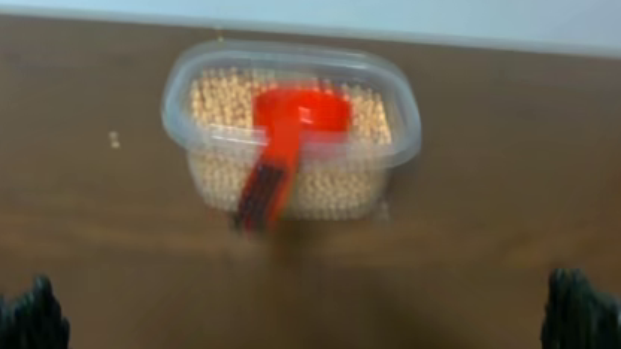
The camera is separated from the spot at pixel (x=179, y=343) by 25.1 cm.
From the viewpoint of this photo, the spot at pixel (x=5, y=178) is 33.2 cm away.
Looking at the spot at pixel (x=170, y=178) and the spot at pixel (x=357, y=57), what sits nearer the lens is the spot at pixel (x=170, y=178).
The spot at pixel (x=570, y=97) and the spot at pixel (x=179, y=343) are 45.2 cm apart.
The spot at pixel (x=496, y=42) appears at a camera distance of 58.9 cm.
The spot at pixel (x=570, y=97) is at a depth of 50.3 cm.
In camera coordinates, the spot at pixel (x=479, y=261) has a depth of 31.4 cm.
